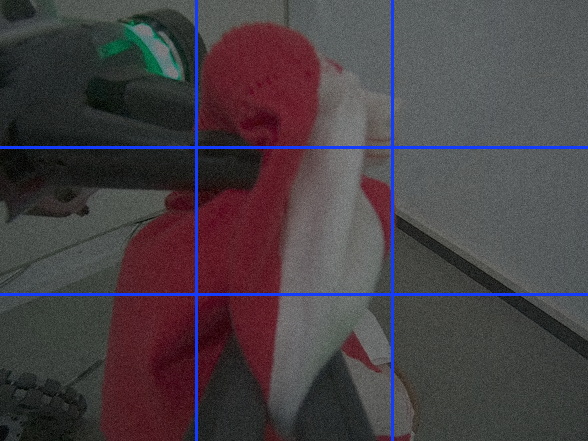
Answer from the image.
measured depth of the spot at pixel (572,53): 470 mm
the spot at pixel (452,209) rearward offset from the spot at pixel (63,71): 679 mm
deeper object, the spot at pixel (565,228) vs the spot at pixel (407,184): the spot at pixel (407,184)
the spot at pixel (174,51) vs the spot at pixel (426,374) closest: the spot at pixel (174,51)
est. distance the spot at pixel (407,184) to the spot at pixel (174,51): 839 mm
